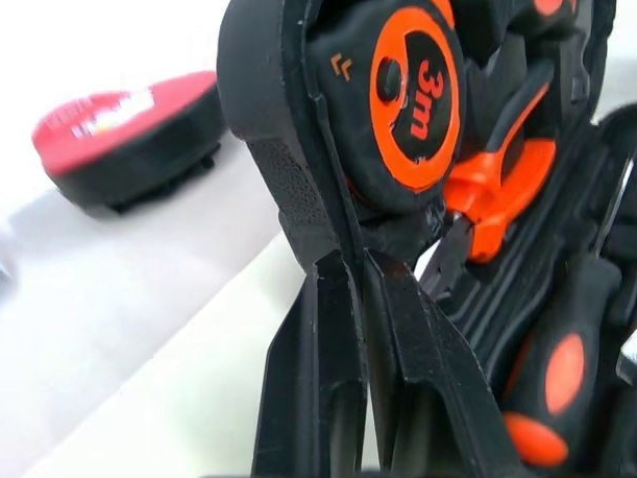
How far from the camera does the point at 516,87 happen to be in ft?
0.53

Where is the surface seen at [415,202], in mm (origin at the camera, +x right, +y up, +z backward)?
(25, 9, -108)

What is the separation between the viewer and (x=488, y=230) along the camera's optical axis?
156 millimetres

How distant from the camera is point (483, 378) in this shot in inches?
2.36

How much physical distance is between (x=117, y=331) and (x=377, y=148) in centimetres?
21.7

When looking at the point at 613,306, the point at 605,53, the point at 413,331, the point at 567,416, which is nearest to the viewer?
the point at 413,331

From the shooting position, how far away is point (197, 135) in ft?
1.12

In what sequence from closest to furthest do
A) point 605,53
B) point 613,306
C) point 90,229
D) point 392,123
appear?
point 392,123
point 613,306
point 605,53
point 90,229

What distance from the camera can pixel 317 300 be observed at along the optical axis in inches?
2.84

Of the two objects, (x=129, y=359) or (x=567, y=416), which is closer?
(x=567, y=416)

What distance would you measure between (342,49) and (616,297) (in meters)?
0.14

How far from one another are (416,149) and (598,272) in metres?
0.10

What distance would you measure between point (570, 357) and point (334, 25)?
4.77 inches

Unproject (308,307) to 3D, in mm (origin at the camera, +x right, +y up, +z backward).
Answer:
(-2, -12, -71)

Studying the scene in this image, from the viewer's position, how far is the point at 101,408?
0.679 ft

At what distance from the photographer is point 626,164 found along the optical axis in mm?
187

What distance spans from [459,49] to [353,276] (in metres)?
0.07

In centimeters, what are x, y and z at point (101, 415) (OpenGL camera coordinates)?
(-10.8, -8.9, -20.4)

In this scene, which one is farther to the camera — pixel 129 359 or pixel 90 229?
pixel 90 229

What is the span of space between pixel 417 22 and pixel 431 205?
0.158 feet

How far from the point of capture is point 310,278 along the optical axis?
8.0 cm

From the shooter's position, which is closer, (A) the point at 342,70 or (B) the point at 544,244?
(A) the point at 342,70

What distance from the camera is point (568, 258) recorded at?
16.0 centimetres
